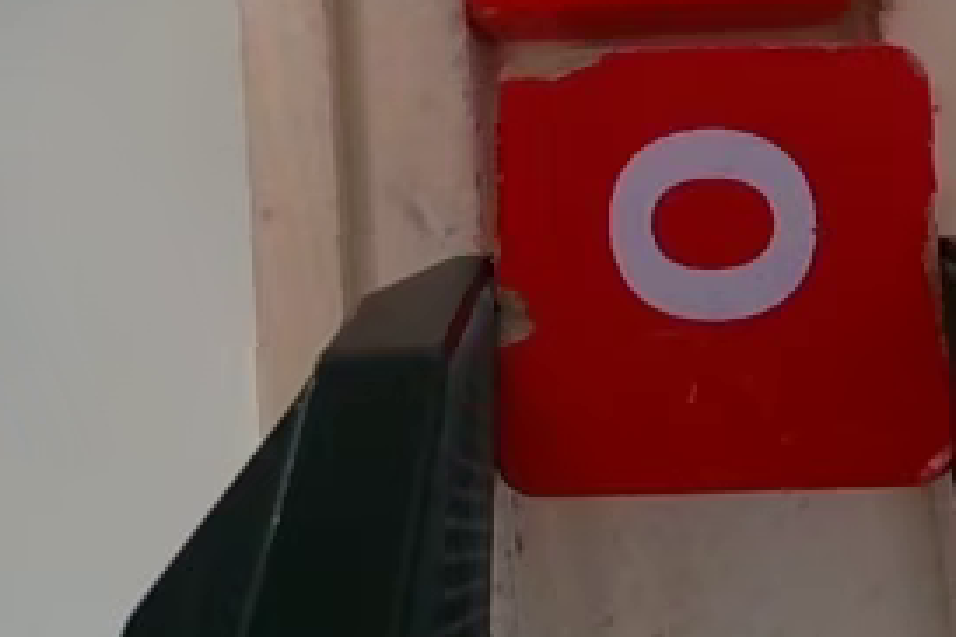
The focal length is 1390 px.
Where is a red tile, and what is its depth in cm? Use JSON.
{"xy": [712, 211], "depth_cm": 9.7}
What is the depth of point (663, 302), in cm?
9.6
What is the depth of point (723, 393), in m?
0.10
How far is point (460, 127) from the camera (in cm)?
11.2
